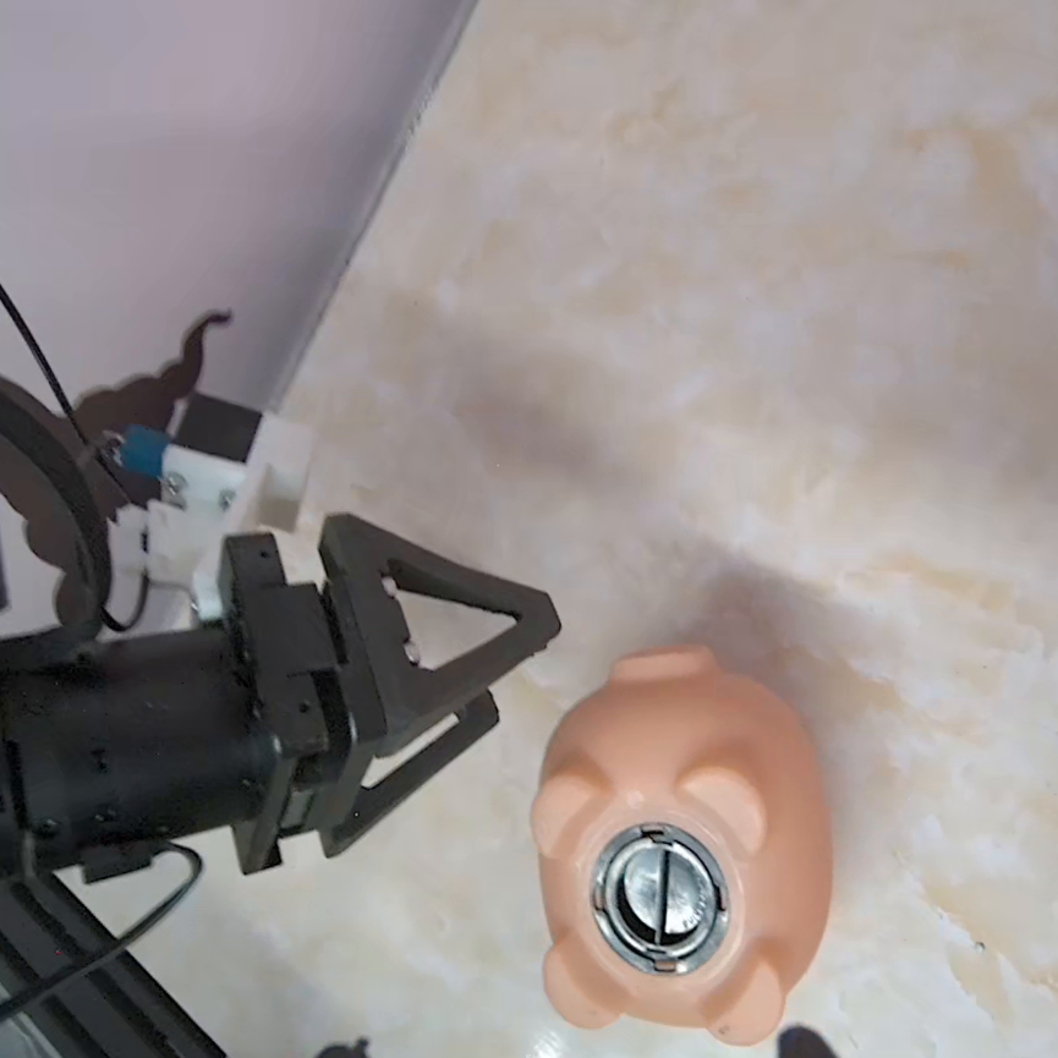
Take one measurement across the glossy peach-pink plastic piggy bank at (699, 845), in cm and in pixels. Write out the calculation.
True size: about 9.4 cm
Opposite edges: (541, 858), (830, 836)
Size in the image = sqrt((830 - 541)^2 + (858 - 836)^2) = 290 px
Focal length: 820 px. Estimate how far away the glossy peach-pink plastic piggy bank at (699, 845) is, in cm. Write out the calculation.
Distance from the camera = focal length * true size / size in the image = 820 * 9.4 / 290 = 26.6 cm
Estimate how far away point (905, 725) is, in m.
0.33
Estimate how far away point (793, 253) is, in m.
0.39
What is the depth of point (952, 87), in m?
0.38
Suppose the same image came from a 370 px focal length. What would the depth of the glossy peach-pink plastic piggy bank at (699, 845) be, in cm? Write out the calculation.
Distance from the camera = focal length * true size / size in the image = 370 * 9.4 / 290 = 12.0 cm
